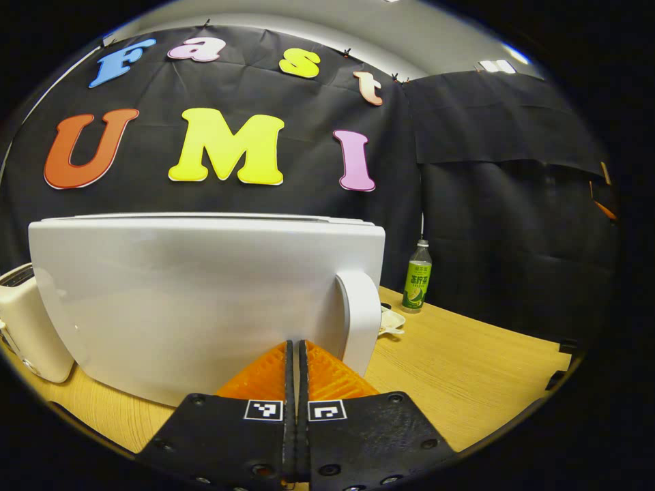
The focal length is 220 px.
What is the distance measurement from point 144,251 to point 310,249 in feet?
0.349

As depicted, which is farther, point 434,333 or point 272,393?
point 434,333

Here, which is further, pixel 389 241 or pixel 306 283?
pixel 389 241

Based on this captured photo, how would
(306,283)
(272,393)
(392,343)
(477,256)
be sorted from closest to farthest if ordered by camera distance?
(272,393) < (306,283) < (392,343) < (477,256)

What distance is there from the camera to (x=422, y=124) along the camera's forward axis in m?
0.882

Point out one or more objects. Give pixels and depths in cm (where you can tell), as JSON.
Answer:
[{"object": "green-labelled bottle", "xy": [417, 276], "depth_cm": 48.9}, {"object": "white toaster", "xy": [21, 320]}, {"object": "white handle", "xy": [360, 320], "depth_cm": 13.1}]

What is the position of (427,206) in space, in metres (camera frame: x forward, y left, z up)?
(0.948, -0.478, 0.206)

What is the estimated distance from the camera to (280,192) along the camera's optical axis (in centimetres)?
61.8

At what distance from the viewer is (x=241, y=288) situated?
0.123 metres

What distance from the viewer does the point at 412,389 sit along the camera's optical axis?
24.5cm

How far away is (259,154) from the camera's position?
1.876 ft

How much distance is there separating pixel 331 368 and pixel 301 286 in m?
0.062

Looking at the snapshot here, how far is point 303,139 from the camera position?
25.55 inches

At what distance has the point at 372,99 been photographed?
0.805m

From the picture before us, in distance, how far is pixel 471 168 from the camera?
75.6cm

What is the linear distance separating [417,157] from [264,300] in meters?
1.097

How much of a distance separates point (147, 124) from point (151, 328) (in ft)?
2.097

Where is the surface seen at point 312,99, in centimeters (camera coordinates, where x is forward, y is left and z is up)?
(66.0, 3.5, 63.8)
